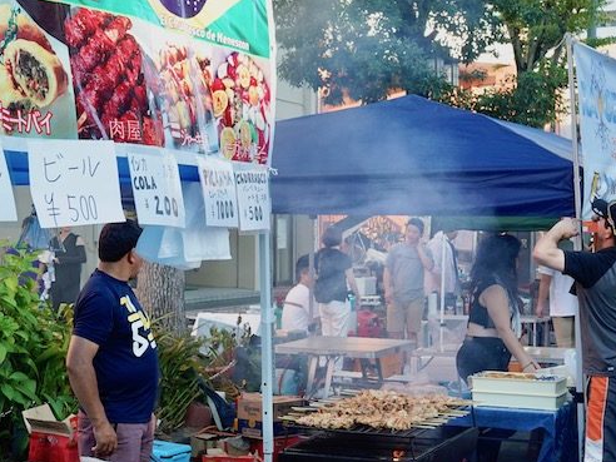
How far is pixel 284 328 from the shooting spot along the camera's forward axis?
1094 cm

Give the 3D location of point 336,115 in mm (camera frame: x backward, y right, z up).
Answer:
(-9452, 241, 1037)

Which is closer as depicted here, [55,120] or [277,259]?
[55,120]

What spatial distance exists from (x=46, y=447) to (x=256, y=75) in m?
2.52

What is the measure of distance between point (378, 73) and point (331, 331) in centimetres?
581

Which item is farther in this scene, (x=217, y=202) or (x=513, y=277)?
(x=513, y=277)

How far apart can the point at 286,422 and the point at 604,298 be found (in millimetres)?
2106

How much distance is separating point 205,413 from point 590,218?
10.6 feet

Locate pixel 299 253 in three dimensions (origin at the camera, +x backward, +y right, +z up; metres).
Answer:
(-29.42, -0.26, -0.63)

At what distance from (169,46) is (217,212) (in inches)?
32.4

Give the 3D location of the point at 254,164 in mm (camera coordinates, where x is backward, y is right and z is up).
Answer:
(-5386, -279, 344)

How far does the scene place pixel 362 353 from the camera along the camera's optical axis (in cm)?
963

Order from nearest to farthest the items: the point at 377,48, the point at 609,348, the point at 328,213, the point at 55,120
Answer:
the point at 55,120, the point at 609,348, the point at 328,213, the point at 377,48

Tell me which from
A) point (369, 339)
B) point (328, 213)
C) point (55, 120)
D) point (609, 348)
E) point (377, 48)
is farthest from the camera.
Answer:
point (377, 48)

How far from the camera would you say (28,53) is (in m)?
3.73

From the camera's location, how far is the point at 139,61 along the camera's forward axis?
4.37m

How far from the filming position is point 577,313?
22.6 ft

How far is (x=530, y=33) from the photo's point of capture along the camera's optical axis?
2010 cm

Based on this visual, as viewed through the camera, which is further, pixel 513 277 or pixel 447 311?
pixel 447 311

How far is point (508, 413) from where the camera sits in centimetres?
716

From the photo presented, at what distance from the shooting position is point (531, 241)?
19.3 metres

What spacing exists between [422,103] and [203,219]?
14.4ft

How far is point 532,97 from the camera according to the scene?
61.2 feet
